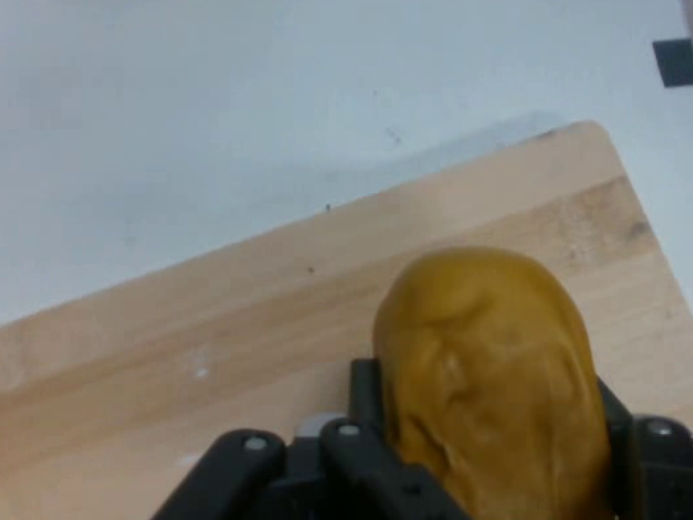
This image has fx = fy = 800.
### Tell me the distance from the viewpoint to the brown potato located at <492, 384>. Answer in centimeters.
14.6 cm

### Tell me the distance from the viewpoint to point <557, 250>. Answer in centimeters.
25.7 cm

### Tell me the distance from the viewpoint to point <421, 126>. Answer in centimeters.
27.1 cm

### Tell me the distance from the viewpoint to point <418, 439>. Answer in centimeters.
14.5 cm

